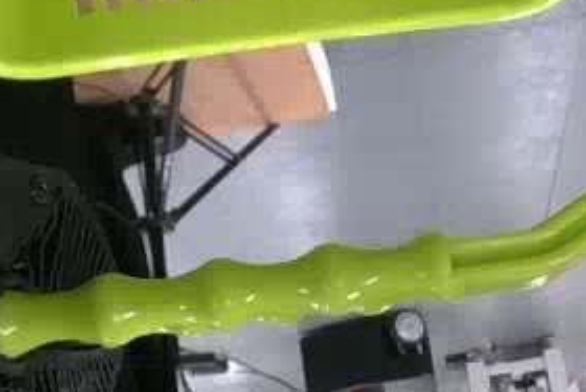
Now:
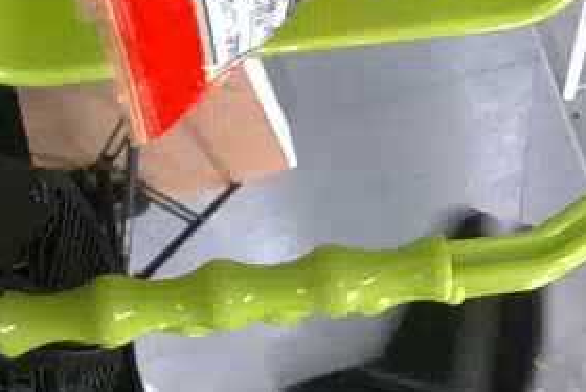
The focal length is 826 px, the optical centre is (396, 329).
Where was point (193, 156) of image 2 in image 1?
[232, 91]
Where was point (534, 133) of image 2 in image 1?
[577, 91]
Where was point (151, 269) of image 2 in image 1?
[187, 206]
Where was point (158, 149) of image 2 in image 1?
[197, 83]
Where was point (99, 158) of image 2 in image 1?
[141, 90]
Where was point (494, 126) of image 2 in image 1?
[537, 82]
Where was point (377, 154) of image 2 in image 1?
[416, 102]
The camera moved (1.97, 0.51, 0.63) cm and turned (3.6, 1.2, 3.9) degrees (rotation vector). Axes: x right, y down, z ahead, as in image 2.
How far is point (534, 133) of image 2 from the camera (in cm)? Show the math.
In image 1: (577, 91)
Lens distortion: small
With the camera's turn undone = (577, 91) rotated by (-3.6, -1.2, -3.9) degrees = (542, 136)
Shift in x = 542 - 534 = 8 px, too small to triangulate
Depth: about 220.1 cm
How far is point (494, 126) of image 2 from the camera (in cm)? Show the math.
In image 1: (537, 82)
Lens distortion: small
With the camera's turn undone = (537, 82) rotated by (-3.6, -1.2, -3.9) degrees = (502, 130)
Shift in x = 502 - 494 = 8 px, too small to triangulate
Depth: about 213.9 cm
